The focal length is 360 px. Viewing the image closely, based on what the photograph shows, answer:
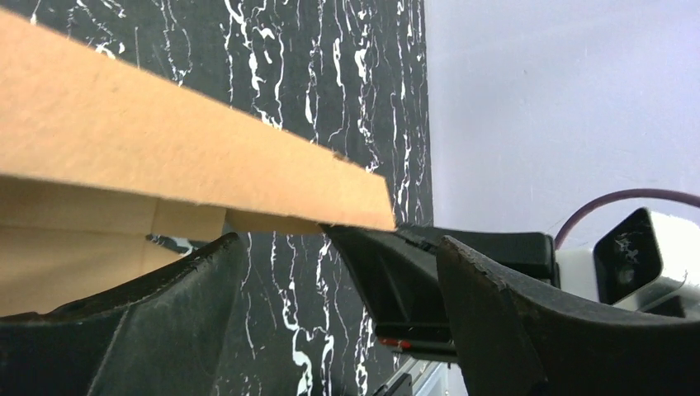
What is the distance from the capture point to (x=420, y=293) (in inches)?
7.80

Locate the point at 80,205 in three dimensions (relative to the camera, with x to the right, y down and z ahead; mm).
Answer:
(-136, 2, 182)

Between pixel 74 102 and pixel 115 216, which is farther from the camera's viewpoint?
pixel 115 216

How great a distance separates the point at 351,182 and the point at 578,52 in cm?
58.3

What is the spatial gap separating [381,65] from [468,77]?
0.23 metres

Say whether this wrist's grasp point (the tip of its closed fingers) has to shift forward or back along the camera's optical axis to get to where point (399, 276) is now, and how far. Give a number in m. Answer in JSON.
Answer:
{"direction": "forward", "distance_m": 0.049}

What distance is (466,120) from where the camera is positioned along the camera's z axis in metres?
0.64

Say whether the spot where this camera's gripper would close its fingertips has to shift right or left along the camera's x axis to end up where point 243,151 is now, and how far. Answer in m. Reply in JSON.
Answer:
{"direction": "left", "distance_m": 0.026}

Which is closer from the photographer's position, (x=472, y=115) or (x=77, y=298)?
(x=77, y=298)

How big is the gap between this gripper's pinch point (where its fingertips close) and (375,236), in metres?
0.04

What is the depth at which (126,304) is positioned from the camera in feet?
0.25

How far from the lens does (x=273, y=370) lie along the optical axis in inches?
11.87

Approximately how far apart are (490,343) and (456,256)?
0.113 feet

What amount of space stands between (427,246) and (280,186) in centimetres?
10.4

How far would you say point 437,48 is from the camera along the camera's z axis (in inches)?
25.92

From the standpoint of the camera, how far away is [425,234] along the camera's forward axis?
19.6 centimetres

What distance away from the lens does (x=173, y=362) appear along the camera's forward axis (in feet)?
0.30

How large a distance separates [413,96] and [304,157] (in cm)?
49.5

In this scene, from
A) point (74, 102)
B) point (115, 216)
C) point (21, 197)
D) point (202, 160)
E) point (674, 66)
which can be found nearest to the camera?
point (74, 102)

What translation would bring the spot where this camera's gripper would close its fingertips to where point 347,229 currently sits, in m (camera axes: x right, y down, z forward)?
(0.004, -0.003, 0.039)

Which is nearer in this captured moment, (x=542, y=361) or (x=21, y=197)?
(x=542, y=361)

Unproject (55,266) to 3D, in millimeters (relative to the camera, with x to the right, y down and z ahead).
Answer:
(-142, 32, 174)

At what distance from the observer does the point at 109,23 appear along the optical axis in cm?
19.8

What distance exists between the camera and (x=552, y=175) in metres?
0.57

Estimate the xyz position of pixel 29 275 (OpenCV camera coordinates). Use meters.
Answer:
(-0.147, 0.035, 0.165)

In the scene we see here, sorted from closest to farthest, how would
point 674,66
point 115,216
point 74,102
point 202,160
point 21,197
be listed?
point 74,102 < point 202,160 < point 21,197 < point 115,216 < point 674,66

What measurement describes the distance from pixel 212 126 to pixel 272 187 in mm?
26
